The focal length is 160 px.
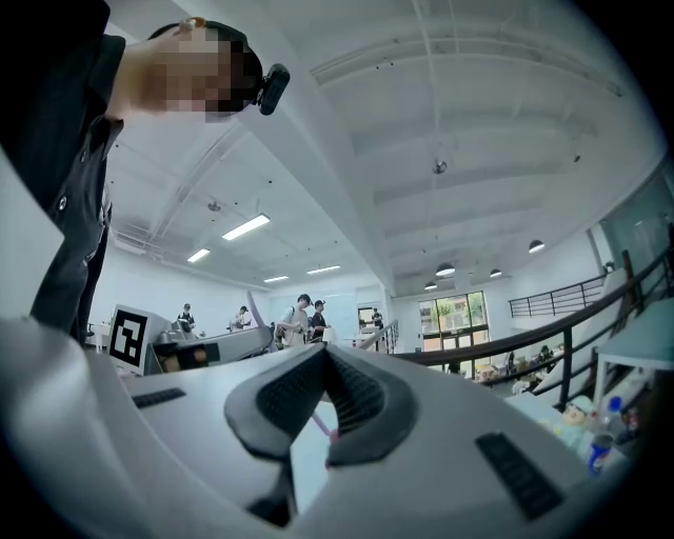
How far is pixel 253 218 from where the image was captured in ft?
7.771

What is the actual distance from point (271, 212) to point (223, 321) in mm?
4314

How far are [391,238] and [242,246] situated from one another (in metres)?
4.769

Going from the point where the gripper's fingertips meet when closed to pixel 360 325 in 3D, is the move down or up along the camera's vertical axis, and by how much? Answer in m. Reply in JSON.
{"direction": "down", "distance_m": 1.915}

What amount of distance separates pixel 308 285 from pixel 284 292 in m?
1.110

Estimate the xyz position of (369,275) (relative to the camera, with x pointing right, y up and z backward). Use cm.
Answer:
(143.5, -23.6, -567.4)

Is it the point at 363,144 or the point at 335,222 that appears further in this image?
the point at 363,144

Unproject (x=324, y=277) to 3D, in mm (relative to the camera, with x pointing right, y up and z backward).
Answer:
(-183, -337, -6215)

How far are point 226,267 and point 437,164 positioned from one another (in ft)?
21.105

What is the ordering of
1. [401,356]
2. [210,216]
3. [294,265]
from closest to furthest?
[401,356] → [210,216] → [294,265]

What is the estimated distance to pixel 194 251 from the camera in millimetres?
4286

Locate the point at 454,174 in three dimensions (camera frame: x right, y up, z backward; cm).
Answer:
(249.1, 189.0, -242.2)

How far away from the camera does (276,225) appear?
4007 mm

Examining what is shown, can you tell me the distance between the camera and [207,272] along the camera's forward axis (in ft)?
15.196

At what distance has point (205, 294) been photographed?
15.184ft

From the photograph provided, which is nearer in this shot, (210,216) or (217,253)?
(210,216)

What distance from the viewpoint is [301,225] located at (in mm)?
4096

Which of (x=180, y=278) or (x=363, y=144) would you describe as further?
(x=180, y=278)

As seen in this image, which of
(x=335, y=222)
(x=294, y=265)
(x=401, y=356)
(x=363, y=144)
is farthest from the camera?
(x=294, y=265)

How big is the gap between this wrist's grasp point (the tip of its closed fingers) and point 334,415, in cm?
87.5

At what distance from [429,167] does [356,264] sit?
159.53 inches

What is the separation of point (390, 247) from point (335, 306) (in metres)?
2.861

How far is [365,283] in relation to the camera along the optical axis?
221.34 inches

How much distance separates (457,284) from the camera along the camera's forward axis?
525.9 centimetres

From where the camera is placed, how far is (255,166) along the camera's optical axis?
7.459 feet

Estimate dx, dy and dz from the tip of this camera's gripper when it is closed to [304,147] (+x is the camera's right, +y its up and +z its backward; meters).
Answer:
(-0.135, 0.752, -0.680)

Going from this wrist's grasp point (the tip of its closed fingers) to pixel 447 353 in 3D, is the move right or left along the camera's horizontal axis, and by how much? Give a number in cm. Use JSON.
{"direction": "right", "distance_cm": 66.3}
